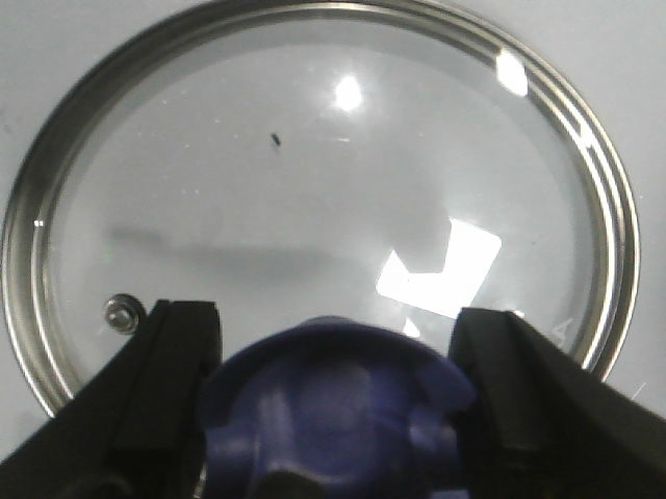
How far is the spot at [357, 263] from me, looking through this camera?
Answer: It's about 15.2 cm away.
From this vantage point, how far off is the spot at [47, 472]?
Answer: Around 6.6 cm.
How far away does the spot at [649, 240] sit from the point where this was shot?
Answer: It's about 15.2 cm away.
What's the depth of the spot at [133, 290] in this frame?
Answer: The depth is 14.9 cm.
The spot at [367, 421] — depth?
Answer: Depth: 8.7 cm.
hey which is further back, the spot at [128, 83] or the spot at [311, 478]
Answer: The spot at [128, 83] sits farther back.
